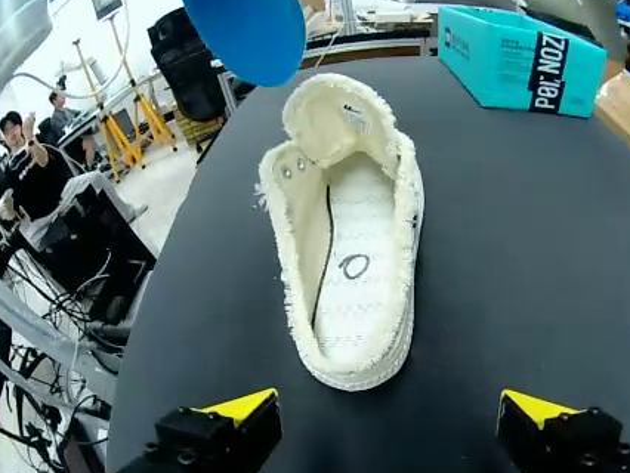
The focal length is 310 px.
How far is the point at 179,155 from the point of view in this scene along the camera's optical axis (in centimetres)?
261.4

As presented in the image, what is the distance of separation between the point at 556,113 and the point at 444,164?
0.949 ft

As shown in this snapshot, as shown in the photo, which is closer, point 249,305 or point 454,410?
point 454,410

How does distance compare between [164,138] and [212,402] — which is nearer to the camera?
[212,402]

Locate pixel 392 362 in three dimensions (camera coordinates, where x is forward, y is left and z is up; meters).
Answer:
(0.173, -0.045, -0.077)

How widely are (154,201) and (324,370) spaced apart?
2.36 metres

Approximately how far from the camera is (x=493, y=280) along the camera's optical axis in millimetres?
211

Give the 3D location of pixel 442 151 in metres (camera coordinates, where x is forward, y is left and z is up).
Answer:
(0.341, -0.148, 0.106)

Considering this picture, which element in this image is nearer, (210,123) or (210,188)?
(210,188)

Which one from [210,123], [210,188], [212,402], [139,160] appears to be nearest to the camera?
[212,402]

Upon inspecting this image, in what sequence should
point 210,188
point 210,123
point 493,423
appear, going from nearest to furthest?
point 493,423 → point 210,188 → point 210,123

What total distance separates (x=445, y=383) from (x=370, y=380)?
0.167ft

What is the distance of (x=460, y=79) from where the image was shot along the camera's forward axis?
49.2 cm

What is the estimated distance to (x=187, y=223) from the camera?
35.6 cm

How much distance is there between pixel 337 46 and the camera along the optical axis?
1222mm

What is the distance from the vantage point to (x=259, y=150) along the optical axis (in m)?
0.44

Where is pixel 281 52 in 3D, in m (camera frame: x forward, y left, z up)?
(0.171, 0.027, 0.115)

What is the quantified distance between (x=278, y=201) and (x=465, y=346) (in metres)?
0.16

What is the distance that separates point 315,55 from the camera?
4.093 ft

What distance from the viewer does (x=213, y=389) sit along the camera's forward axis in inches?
8.17

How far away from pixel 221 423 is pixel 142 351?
23.5 cm

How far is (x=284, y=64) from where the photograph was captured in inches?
7.14

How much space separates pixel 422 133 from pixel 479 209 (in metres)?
0.16
